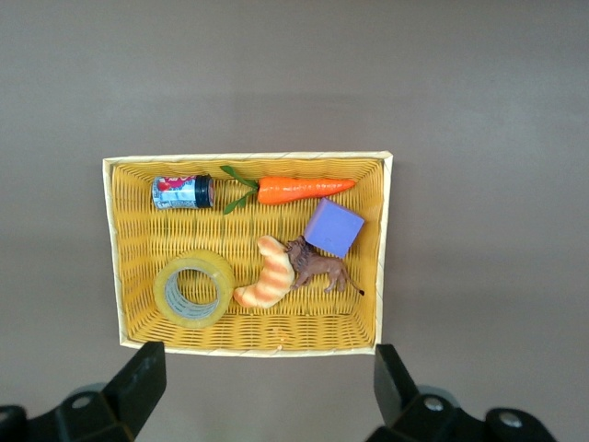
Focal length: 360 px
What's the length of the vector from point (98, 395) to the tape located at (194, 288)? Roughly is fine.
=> 47 centimeters
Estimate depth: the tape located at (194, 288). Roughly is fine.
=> 57 centimeters
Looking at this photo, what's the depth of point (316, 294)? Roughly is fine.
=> 56 centimeters
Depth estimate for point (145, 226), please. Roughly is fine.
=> 55 centimeters
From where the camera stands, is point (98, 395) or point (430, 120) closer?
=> point (98, 395)
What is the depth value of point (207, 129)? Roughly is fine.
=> 53 centimeters
